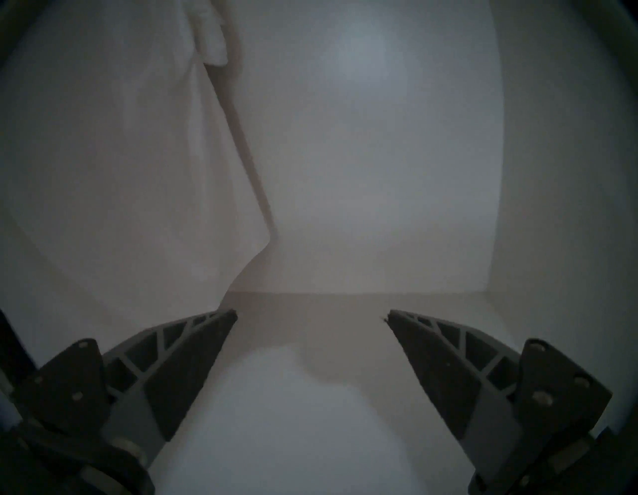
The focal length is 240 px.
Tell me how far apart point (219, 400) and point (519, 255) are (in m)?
0.549

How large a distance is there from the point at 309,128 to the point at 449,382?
46.5 cm

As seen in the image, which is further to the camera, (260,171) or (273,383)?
(260,171)

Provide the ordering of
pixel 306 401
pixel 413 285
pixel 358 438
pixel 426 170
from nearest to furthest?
1. pixel 358 438
2. pixel 306 401
3. pixel 426 170
4. pixel 413 285

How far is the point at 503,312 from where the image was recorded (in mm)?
416

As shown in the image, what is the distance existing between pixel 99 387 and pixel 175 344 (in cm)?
2.8

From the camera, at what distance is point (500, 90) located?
349mm

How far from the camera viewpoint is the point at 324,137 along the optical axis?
0.450m

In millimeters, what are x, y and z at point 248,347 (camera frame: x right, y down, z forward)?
(-133, 204, 471)

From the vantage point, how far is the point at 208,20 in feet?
1.072

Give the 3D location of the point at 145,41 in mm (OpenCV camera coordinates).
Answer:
(-240, -290, 268)

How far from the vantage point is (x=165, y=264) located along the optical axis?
0.352m

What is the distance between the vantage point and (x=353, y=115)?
425 millimetres

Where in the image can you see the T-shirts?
[120, 154]

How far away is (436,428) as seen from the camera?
28.1cm

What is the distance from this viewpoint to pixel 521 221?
0.353 m

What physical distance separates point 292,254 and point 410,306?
11.54 inches
